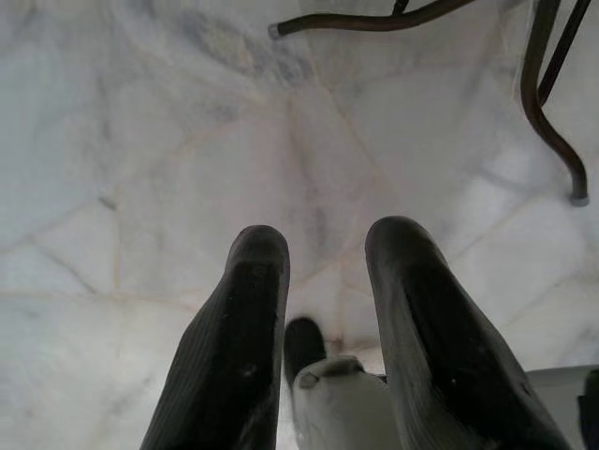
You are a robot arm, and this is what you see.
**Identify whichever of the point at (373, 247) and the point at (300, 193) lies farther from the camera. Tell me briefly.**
It's the point at (300, 193).

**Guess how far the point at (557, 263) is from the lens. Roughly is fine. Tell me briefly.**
About 68 cm.

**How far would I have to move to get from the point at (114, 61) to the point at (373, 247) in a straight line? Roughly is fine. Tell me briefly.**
~73 cm

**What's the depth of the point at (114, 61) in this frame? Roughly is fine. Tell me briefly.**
Close to 66 cm.

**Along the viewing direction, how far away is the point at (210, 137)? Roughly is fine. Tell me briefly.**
The camera is 66 cm from the point at (210, 137).

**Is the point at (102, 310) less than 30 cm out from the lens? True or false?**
False

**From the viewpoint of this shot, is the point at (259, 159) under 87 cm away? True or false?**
True

